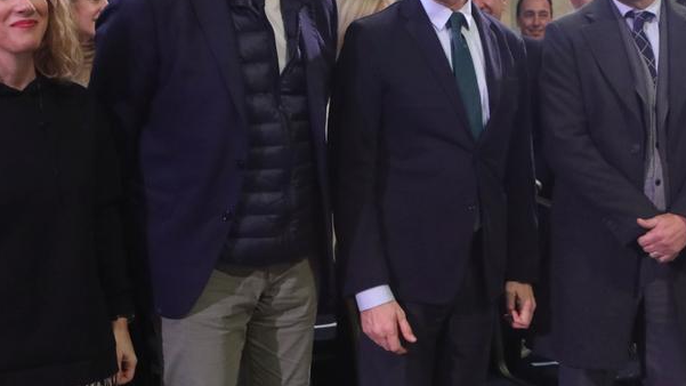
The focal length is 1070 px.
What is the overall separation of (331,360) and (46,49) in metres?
1.46

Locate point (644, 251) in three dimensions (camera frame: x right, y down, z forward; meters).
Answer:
(0.70, 0.14, 2.50)

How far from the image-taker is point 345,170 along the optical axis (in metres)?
2.34

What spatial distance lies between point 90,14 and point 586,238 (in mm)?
1926

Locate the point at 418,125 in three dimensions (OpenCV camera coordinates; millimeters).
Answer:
(163, -147, 2327)

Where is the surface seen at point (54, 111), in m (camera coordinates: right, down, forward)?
(-0.55, -0.15, 2.05)

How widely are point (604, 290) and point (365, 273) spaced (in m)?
0.61

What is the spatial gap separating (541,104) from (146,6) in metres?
0.97

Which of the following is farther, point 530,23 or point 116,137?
point 530,23

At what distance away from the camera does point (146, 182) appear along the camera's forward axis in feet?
7.43

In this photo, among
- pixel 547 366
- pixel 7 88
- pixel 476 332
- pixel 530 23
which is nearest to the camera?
pixel 7 88

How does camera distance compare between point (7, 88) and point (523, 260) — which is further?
point (523, 260)

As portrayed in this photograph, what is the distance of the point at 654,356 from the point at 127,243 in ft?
4.19

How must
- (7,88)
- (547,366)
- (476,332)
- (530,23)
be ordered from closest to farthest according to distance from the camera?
(7,88) < (476,332) < (547,366) < (530,23)

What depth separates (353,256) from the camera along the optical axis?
2.32 m

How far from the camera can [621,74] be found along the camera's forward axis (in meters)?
2.50

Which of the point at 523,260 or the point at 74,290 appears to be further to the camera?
the point at 523,260

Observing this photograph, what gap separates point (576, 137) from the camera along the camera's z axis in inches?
98.1

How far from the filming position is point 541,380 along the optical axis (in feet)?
10.3

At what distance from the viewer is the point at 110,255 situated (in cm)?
213

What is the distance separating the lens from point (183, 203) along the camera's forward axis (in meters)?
2.21

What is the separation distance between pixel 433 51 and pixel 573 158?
0.44m

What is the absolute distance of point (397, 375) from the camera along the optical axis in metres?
2.36
